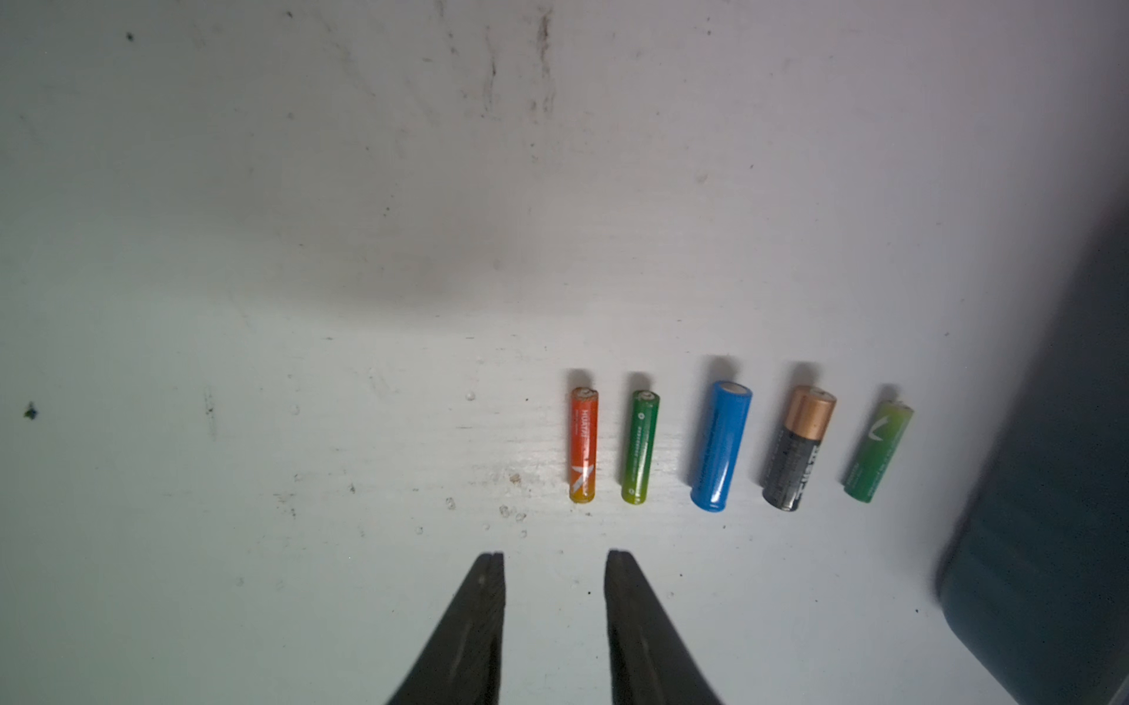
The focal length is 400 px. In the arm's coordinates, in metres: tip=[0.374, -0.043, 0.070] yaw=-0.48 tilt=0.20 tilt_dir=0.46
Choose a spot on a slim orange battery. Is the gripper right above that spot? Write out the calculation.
Slim orange battery: at (583, 445)
Spot straight below the gripper: (541, 436)
Offset right in the picture ~ 0.014 m
Offset up in the picture ~ 0.001 m
Picture right, in the arm's axes = (cos(yaw), sin(yaw)) = (cos(-0.48), sin(-0.48)) = (0.887, -0.462)
Picture up, in the arm's axes = (-sin(yaw), cos(yaw)) = (0.462, 0.887)
Move = offset right * picture right + offset up * picture up = 0.014 * (0.887, -0.462) + 0.001 * (0.462, 0.887) = (0.013, -0.006) m
Goal = tip + move = (0.374, -0.043) + (0.013, -0.006) = (0.387, -0.049) m
Distance to move = sqrt(0.013**2 + (-0.006)**2) = 0.014 m
Lined up (within 0.02 m)? 0.014 < 0.02, so yes
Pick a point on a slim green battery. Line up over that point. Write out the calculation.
Slim green battery: at (639, 447)
Spot straight below the gripper: (541, 436)
Offset right in the picture ~ 0.036 m
Offset up in the picture ~ -0.003 m
Picture right, in the arm's axes = (cos(yaw), sin(yaw)) = (cos(-0.48), sin(-0.48)) = (0.887, -0.462)
Picture up, in the arm's axes = (-sin(yaw), cos(yaw)) = (0.462, 0.887)
Move = offset right * picture right + offset up * picture up = 0.036 * (0.887, -0.462) + (-0.003) * (0.462, 0.887) = (0.031, -0.019) m
Goal = tip + move = (0.374, -0.043) + (0.031, -0.019) = (0.405, -0.062) m
Distance to move = sqrt(0.031**2 + (-0.019)**2) = 0.036 m
Lined up already (within 0.02 m)? 0.036 >= 0.02, so no
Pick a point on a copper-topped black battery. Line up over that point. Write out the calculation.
Copper-topped black battery: at (797, 454)
Spot straight below the gripper: (541, 436)
Offset right in the picture ~ 0.100 m
Offset up in the picture ~ -0.009 m
Picture right, in the arm's axes = (cos(yaw), sin(yaw)) = (cos(-0.48), sin(-0.48)) = (0.887, -0.462)
Picture up, in the arm's axes = (-sin(yaw), cos(yaw)) = (0.462, 0.887)
Move = offset right * picture right + offset up * picture up = 0.100 * (0.887, -0.462) + (-0.009) * (0.462, 0.887) = (0.085, -0.054) m
Goal = tip + move = (0.374, -0.043) + (0.085, -0.054) = (0.459, -0.097) m
Distance to move = sqrt(0.085**2 + (-0.054)**2) = 0.101 m
Lined up already (within 0.02 m)? 0.101 >= 0.02, so no
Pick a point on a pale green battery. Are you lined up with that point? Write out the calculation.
Pale green battery: at (878, 452)
Spot straight below the gripper: (541, 436)
Offset right in the picture ~ 0.141 m
Offset up in the picture ~ -0.012 m
Picture right, in the arm's axes = (cos(yaw), sin(yaw)) = (cos(-0.48), sin(-0.48)) = (0.887, -0.462)
Picture up, in the arm's axes = (-sin(yaw), cos(yaw)) = (0.462, 0.887)
Move = offset right * picture right + offset up * picture up = 0.141 * (0.887, -0.462) + (-0.012) * (0.462, 0.887) = (0.120, -0.076) m
Goal = tip + move = (0.374, -0.043) + (0.120, -0.076) = (0.494, -0.119) m
Distance to move = sqrt(0.120**2 + (-0.076)**2) = 0.142 m
Lined up (within 0.02 m)? 0.142 >= 0.02, so no
